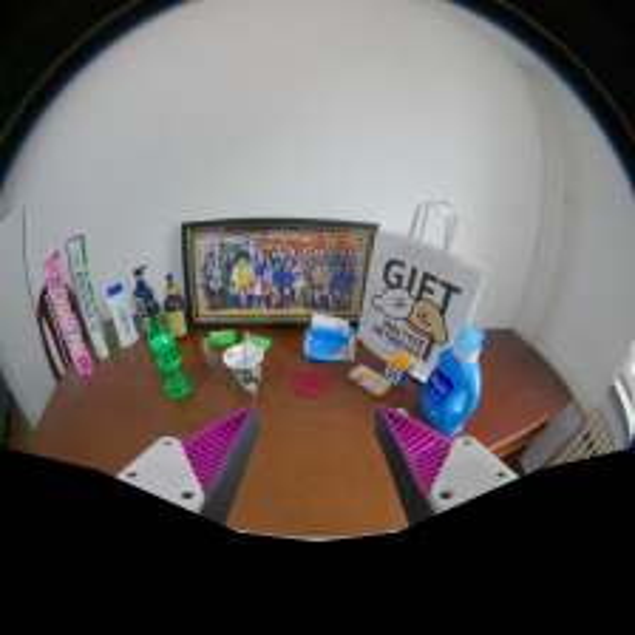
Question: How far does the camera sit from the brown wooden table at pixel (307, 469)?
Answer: about 40 cm

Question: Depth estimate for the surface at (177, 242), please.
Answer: about 71 cm

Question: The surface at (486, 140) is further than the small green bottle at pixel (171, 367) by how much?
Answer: about 18 cm

